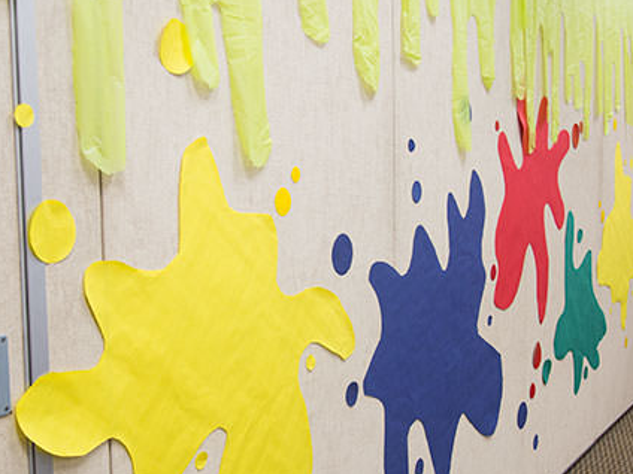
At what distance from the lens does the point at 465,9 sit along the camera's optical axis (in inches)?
93.0

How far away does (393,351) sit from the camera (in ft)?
6.79

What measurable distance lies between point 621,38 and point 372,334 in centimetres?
272

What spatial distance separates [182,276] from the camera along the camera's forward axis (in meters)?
1.40

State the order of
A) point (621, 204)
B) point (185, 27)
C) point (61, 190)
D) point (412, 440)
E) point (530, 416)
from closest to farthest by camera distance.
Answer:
point (61, 190), point (185, 27), point (412, 440), point (530, 416), point (621, 204)

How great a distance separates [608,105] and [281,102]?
259cm

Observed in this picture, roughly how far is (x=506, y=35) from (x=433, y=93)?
60 cm

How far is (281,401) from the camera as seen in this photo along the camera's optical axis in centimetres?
166

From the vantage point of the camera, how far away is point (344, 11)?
5.97ft

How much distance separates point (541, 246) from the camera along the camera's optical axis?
9.85 ft

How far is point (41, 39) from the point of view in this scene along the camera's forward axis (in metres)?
1.13

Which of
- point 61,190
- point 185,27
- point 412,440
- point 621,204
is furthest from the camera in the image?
point 621,204

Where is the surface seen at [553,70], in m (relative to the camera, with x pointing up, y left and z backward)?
(0.67, -0.95, -3.04)

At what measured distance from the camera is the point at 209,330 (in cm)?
146

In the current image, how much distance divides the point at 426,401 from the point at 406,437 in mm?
139

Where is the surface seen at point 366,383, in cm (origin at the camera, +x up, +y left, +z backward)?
(-40, -13, -197)

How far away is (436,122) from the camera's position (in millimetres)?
2267

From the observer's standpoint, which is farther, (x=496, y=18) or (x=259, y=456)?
(x=496, y=18)

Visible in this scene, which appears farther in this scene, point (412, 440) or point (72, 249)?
point (412, 440)

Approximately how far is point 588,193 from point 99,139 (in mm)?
2827

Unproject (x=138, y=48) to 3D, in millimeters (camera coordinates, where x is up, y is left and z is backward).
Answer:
(341, 322, -1288)

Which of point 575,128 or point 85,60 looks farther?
point 575,128

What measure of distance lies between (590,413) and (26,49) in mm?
3349
